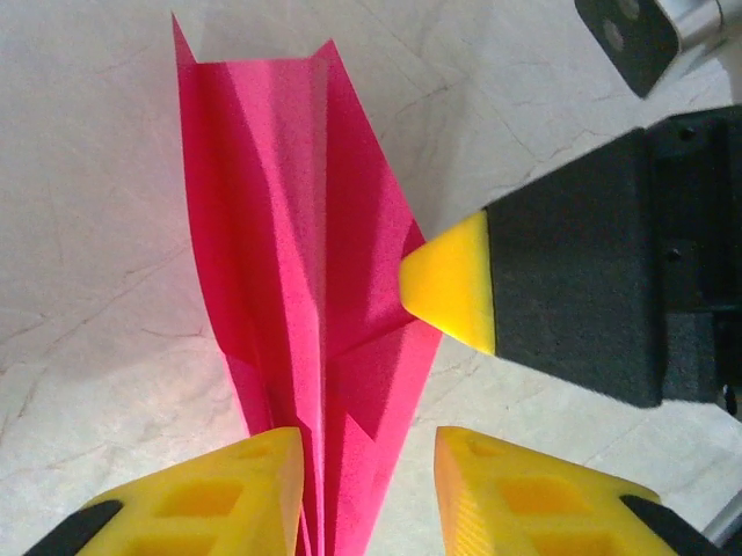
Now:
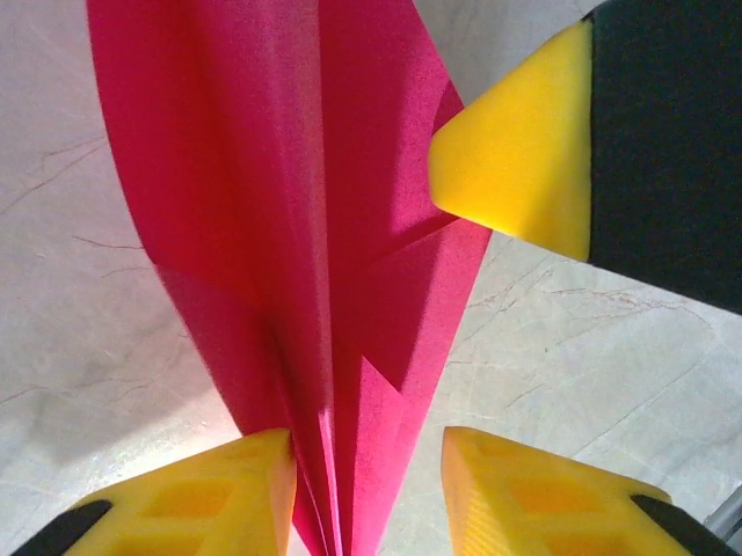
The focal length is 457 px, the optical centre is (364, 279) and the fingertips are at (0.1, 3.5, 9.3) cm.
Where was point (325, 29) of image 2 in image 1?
[329, 183]
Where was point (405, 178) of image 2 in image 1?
[380, 284]
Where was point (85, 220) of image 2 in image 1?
[150, 317]
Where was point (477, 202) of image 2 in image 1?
[428, 309]
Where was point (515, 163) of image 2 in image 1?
[447, 286]
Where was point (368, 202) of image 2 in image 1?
[355, 297]
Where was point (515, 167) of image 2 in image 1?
[447, 288]
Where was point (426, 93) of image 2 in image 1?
[396, 228]
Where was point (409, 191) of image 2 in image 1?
[384, 293]
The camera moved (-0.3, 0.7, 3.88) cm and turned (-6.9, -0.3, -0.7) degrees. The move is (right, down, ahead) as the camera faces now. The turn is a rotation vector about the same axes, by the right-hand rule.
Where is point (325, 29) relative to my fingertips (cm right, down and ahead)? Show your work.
In image 1: (329, 183)
Lens distortion: small
Without the rotation = (329, 183) rotated by (6.9, 0.3, 0.7) degrees = (332, 123)
Parallax in y = 123 − 29 = 94 px
Pixels from centre = 123 − 279 = -156 px
Depth = (focal length × move down − pixels from centre × move ahead) ÷ parallax = (457 × 0.7 − (-156) × 3.88) ÷ 94 = (319.9 − (-605.28)) ÷ 94 = 925.18 ÷ 94 = 9.8 cm
Right of the camera = (x − centre x) × depth ÷ focal length = (325 − 364) × 9.8 ÷ 457 = -0.8 cm
Down from the camera = (y − centre y) × depth ÷ focal length = (29 − 279) × 9.8 ÷ 457 = -5.4 cm
From the fingertips = (right, down, depth) − fingertips = (-0.8, -5.4, 9.8) − (0.1, 3.5, 9.3) = (-0.9, -8.9, 0.5) cm
If I closed now, would that point be between the fingertips? no
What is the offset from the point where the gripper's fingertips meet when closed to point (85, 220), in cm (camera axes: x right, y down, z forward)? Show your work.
In image 1: (150, 317)
Lens distortion: small
Without the rotation = (150, 317) rotated by (6.9, 0.3, 0.7) degrees = (153, 259)
Parallax in x = 153 − 85 = 68 px
Pixels from centre = 153 − 364 = -211 px
Depth = (focal length × move right − pixels from centre × move ahead) ÷ parallax = (457 × (-0.3) − (-211) × 3.88) ÷ 68 = (-137.1 − (-818.68)) ÷ 68 = 681.58 ÷ 68 = 10.0 cm
Right of the camera = (x − centre x) × depth ÷ focal length = (85 − 364) × 10.0 ÷ 457 = -6.1 cm
Down from the camera = (y − centre y) × depth ÷ focal length = (220 − 279) × 10.0 ÷ 457 = -1.3 cm
From the fingertips = (right, down, depth) − fingertips = (-6.1, -1.3, 10.0) − (0.1, 3.5, 9.3) = (-6.2, -4.8, 0.7) cm
If I closed now, would that point be between the fingertips? no
